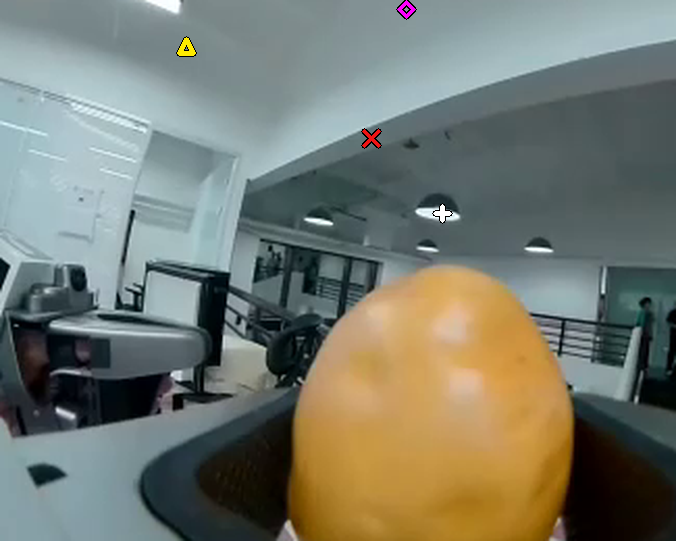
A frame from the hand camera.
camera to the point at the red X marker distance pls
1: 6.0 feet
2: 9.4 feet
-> 1
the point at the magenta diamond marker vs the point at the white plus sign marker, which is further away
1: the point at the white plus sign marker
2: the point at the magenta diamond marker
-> 1
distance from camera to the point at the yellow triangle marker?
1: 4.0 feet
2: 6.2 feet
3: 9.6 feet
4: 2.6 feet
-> 3
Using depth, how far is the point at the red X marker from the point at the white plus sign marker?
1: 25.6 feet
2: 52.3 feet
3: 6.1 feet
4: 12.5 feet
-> 3
